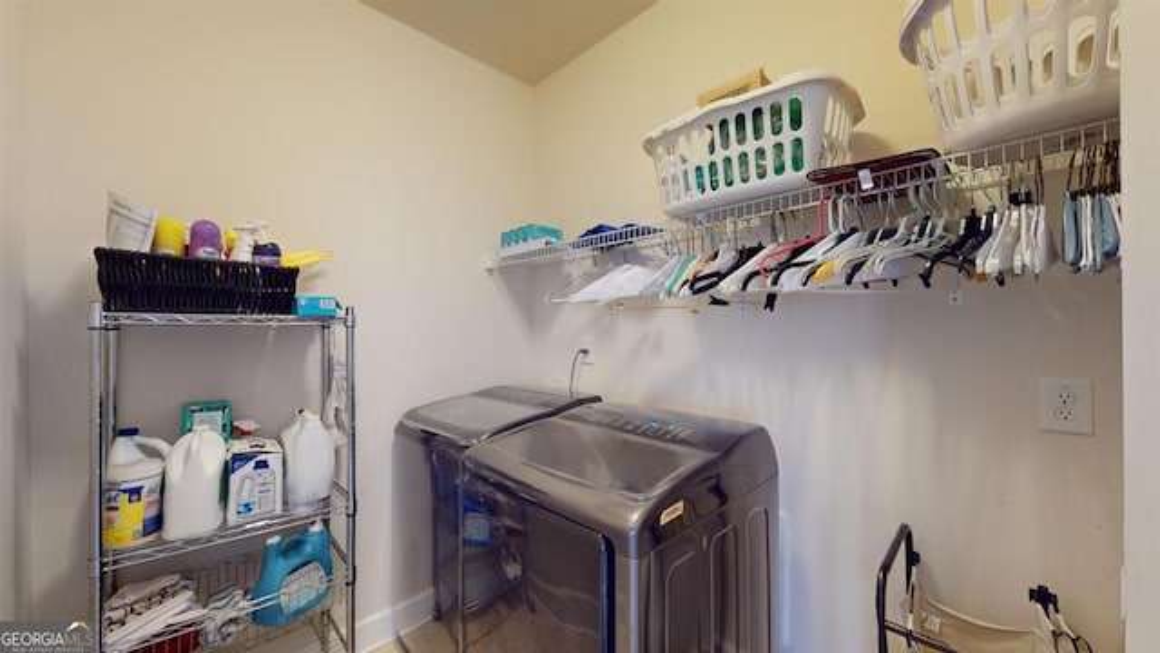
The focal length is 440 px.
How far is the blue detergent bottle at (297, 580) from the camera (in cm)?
140.2
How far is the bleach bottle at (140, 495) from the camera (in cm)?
112.0
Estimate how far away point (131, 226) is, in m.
1.125
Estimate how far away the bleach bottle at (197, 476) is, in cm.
118.1
